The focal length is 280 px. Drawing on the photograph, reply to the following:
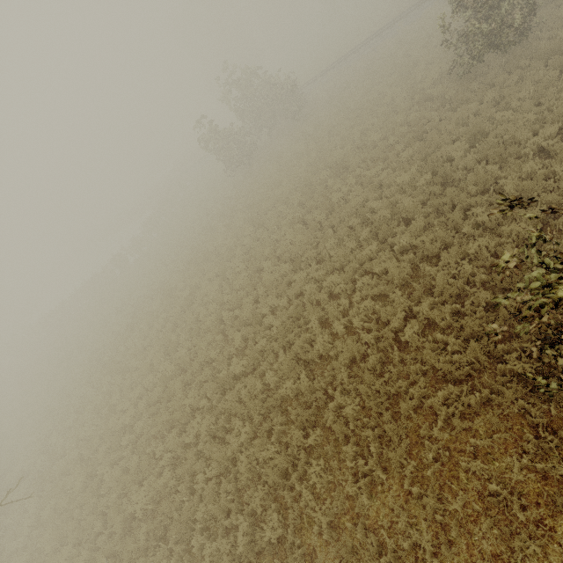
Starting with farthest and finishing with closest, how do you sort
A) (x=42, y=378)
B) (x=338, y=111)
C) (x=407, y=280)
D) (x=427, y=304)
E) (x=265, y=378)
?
1. (x=42, y=378)
2. (x=338, y=111)
3. (x=265, y=378)
4. (x=407, y=280)
5. (x=427, y=304)

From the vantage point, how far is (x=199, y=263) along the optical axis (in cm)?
1956

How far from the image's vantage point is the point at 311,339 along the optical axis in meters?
9.54

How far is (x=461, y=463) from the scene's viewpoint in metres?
5.34

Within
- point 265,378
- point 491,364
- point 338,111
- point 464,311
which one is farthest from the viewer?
point 338,111

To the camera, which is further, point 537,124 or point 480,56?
point 480,56

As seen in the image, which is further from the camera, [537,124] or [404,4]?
[404,4]

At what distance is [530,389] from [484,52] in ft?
44.8

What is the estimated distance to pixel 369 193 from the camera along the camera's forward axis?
1242 cm

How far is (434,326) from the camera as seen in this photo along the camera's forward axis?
748 cm

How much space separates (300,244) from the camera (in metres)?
12.7

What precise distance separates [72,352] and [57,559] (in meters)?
16.9

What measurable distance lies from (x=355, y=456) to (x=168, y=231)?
27.8 m

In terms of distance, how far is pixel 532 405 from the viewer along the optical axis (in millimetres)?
5426

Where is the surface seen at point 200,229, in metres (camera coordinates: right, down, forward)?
(-6.70, -4.31, 23.19)

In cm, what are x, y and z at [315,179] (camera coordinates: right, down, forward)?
(201, -607, 1667)

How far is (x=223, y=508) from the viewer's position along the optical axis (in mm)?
7488

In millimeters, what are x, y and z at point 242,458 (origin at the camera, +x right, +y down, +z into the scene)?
(-1076, 4870, 7734)

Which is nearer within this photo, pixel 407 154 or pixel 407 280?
pixel 407 280

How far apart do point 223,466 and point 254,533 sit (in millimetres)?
1942

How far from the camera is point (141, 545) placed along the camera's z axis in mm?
8008
